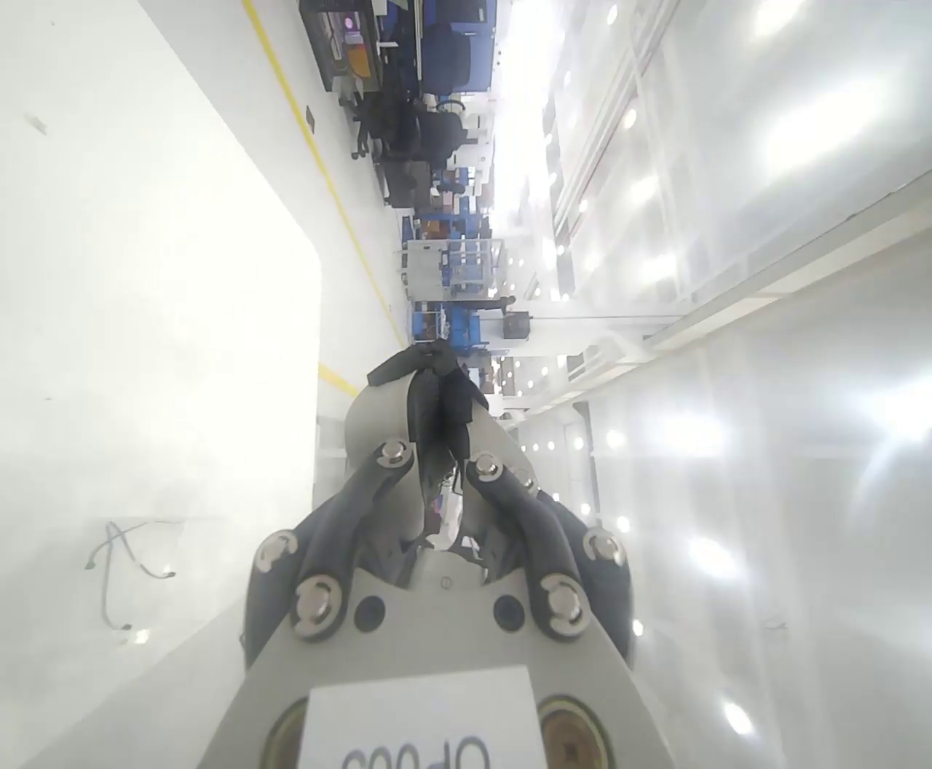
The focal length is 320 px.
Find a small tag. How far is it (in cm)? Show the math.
Position in the image: (477, 719)
Edge pixels: (306, 718), (537, 718)
Size in the image = 537 - 306 = 231 px
Actual size: about 3.2 cm
Depth = focal length * actual size / size in the image = 320 * 3.2 / 231 = 4.4 cm
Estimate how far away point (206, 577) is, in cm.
36.5
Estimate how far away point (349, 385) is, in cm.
274.9
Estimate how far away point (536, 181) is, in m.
5.641
